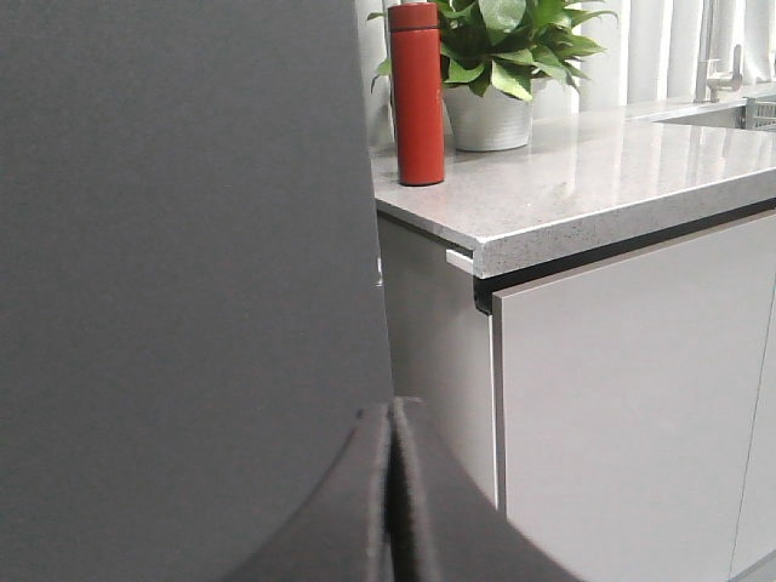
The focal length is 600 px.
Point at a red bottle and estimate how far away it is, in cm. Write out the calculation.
Pixel: (416, 75)
Edge pixels: (393, 95), (440, 92)
Size in the image = √((440 - 393)² + (95 - 92)²) = 47 px
Real size ≈ 7.0 cm
Depth = focal length × real size / size in the image = 600 × 7.0 / 47 = 89.4 cm
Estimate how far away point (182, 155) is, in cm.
43.7
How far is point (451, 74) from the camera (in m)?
0.939
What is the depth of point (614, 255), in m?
0.808
